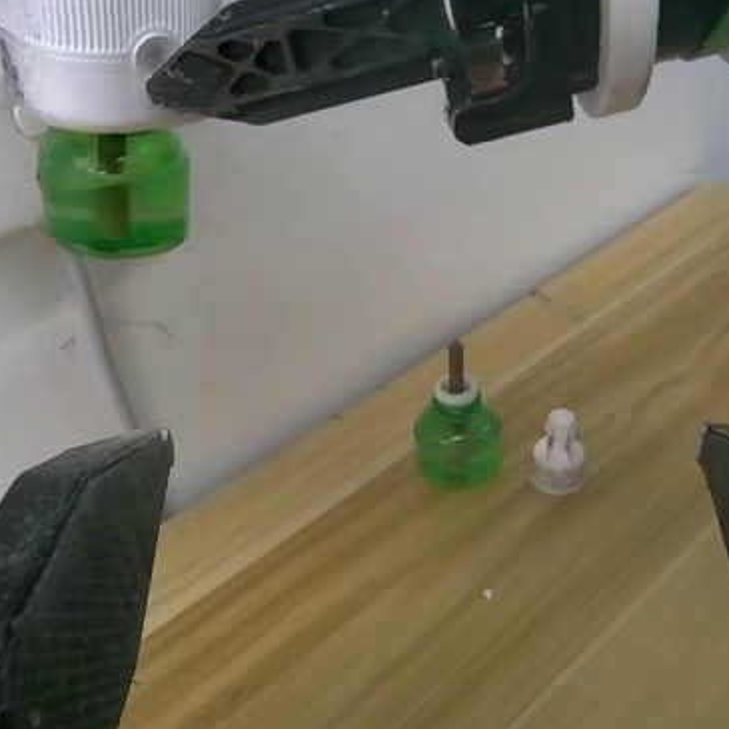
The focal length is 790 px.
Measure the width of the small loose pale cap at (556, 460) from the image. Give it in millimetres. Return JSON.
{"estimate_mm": 26}
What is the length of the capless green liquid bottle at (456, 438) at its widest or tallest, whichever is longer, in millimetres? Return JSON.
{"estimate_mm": 72}
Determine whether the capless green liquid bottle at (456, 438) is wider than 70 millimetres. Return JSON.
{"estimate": false}
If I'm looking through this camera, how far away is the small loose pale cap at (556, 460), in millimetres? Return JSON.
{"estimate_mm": 374}
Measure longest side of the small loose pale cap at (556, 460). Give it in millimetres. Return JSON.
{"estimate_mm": 43}
